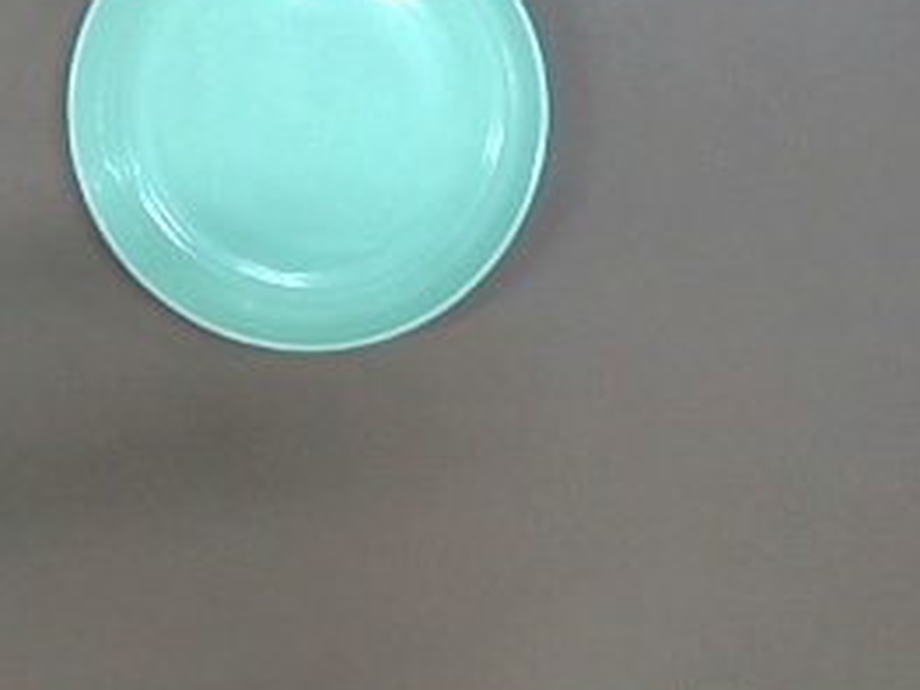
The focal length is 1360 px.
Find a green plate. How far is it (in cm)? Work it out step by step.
Pixel: (306, 75)
Edge pixels: (71, 110), (547, 110)
Size in the image = 547 − 71 = 476 px
Physical size ≈ 19.7 cm
Distance = focal length × physical size ÷ size in the image = 1360 × 19.7 ÷ 476 = 56.3 cm
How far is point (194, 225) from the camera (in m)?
0.589
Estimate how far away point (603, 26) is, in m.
0.575
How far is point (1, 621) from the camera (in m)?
0.628
